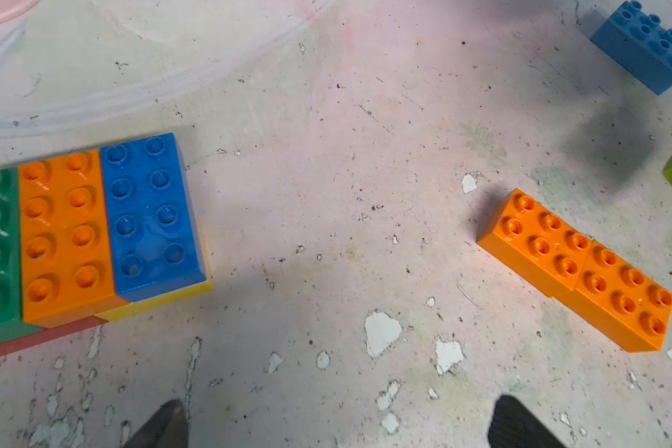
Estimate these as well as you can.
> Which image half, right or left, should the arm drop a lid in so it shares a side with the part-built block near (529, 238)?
right
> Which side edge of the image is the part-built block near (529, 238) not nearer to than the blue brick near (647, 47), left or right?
right
